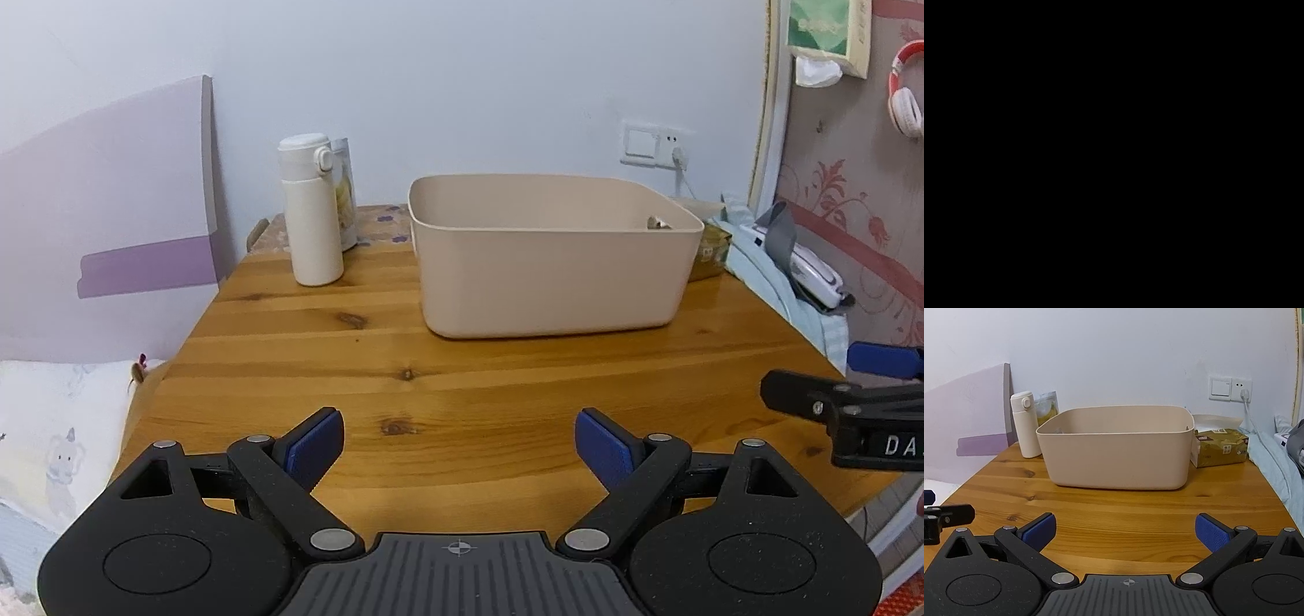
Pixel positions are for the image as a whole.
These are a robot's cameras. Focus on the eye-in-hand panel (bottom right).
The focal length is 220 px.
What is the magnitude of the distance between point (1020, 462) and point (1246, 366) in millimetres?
816

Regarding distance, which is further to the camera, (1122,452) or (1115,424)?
(1115,424)

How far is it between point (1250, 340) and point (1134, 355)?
43.6 cm

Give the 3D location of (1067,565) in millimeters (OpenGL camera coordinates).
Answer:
(-63, -136, -262)

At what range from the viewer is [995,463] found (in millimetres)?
578

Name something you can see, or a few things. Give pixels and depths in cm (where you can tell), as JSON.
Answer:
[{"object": "beige plastic bin", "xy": [1116, 454], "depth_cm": 35.8}, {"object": "wooden table", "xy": [1131, 507], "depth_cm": 36.0}, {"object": "clear pouch", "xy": [1047, 407]}, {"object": "white flask", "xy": [1026, 425], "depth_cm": 53.8}, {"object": "gold tissue pack", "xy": [1221, 449], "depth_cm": 43.1}, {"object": "plugged cable", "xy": [1245, 396]}]

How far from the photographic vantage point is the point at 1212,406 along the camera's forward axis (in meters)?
0.732

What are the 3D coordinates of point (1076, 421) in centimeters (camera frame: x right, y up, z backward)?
(-9.8, 10.3, -55.2)

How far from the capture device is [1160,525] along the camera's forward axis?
316 millimetres

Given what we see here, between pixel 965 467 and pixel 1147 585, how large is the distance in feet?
3.775

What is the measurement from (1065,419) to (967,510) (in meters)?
0.390

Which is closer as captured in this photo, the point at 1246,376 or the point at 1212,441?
the point at 1212,441

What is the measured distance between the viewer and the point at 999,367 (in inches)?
29.54

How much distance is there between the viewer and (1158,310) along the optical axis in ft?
2.009

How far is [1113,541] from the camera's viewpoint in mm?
295

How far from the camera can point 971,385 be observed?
78.8cm

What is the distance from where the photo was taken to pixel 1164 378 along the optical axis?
0.722 m

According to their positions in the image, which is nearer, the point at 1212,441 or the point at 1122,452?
the point at 1122,452
